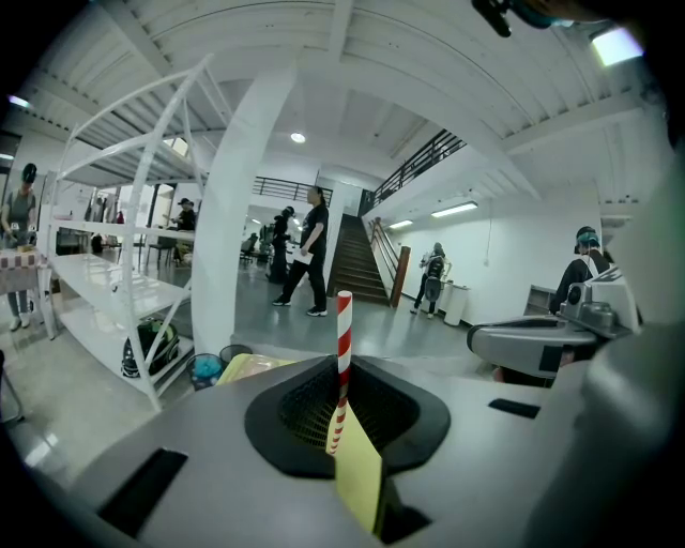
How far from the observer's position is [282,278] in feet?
10.838

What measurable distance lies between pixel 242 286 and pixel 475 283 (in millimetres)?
4303

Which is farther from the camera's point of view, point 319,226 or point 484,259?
point 484,259

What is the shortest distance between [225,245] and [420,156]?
4312 mm

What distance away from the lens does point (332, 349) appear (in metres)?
1.370

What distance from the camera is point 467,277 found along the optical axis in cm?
279.7

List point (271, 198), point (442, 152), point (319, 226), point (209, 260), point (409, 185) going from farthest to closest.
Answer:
point (271, 198) > point (409, 185) > point (442, 152) > point (319, 226) > point (209, 260)

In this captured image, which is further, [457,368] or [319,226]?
[319,226]

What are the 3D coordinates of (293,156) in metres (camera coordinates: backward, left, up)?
(-5.888, 2.072, 5.092)

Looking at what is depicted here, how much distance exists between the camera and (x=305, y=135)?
489.8 cm

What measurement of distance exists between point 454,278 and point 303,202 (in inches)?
236.94

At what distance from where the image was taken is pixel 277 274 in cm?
325.3

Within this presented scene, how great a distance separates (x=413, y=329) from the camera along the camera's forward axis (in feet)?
7.357

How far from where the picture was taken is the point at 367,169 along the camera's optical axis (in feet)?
19.466

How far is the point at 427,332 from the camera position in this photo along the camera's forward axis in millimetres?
2164

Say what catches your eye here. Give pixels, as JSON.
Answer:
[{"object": "red-and-white striped straw", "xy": [344, 344]}]

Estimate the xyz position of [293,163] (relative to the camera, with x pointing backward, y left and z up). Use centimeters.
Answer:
(-595.9, 206.3, 479.5)

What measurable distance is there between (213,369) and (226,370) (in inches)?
24.89
